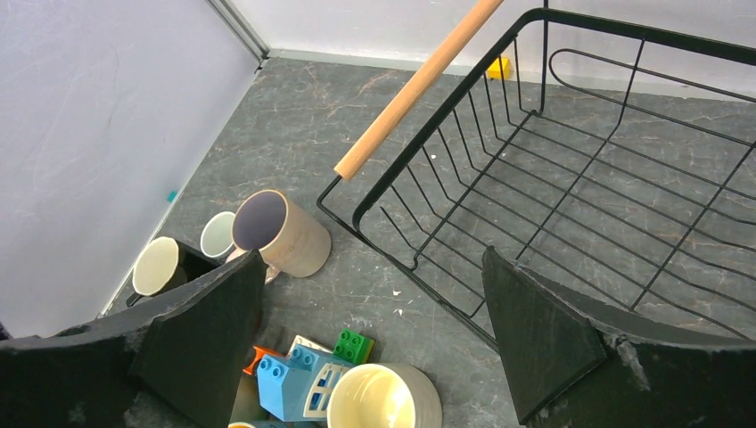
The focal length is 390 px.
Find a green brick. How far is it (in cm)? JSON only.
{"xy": [353, 348], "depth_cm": 44.3}
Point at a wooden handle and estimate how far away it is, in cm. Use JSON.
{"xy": [368, 143], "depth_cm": 34.9}
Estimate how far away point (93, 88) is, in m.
0.65
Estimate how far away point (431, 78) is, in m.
0.36
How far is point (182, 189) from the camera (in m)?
0.79
